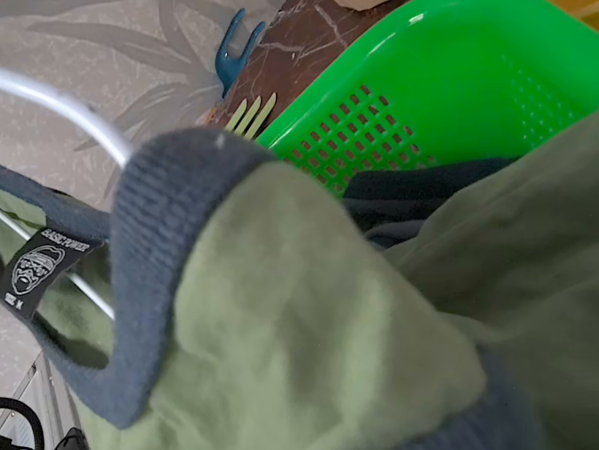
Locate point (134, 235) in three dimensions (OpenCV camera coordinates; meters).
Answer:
(-0.026, 0.001, 0.073)

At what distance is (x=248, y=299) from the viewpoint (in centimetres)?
6.9

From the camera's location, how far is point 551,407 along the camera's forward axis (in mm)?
152

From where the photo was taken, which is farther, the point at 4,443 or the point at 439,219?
the point at 4,443

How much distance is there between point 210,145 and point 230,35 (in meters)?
0.651

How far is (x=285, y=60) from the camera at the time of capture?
22.54 inches

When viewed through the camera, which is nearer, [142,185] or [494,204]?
[142,185]

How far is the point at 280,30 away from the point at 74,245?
0.493 m

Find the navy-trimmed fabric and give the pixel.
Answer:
(332, 327)

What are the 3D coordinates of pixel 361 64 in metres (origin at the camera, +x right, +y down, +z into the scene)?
(0.030, -0.083, 0.303)

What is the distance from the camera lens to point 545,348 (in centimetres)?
15.8

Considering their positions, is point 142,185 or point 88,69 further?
point 88,69

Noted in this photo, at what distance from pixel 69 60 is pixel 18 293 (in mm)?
491

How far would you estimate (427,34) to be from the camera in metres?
0.287

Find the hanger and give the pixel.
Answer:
(20,87)

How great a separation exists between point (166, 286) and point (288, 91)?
1.591 ft

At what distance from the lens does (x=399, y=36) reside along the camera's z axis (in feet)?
0.963

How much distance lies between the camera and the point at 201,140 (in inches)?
3.04

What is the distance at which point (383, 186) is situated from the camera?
0.911 ft
